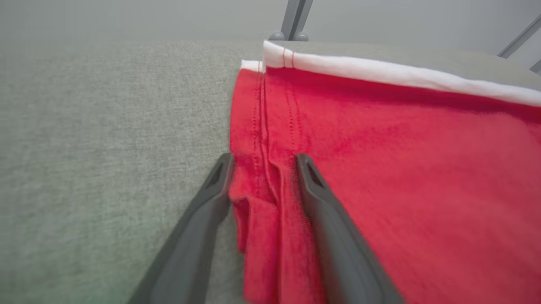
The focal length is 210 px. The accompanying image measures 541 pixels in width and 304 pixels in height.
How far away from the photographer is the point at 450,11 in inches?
21.72

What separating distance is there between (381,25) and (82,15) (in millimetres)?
660

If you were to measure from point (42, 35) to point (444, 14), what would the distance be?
0.94 metres

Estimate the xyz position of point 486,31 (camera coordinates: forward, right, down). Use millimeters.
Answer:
(639, 719, -386)

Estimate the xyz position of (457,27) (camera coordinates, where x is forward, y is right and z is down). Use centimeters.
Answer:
(60.3, 57.7, -36.9)

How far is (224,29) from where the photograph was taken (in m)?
0.43

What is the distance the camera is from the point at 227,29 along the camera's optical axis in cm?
43.1

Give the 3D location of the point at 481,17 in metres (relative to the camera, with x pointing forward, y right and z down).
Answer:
(0.591, 0.651, -0.398)

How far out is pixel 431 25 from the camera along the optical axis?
57.8 cm

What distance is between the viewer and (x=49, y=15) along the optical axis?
318 millimetres

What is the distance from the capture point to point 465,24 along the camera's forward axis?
59.9cm

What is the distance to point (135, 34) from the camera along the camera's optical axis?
1.276 ft

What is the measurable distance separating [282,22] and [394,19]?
32.1 cm

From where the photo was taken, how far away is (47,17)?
32.1 centimetres

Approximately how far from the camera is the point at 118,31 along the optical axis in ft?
1.23
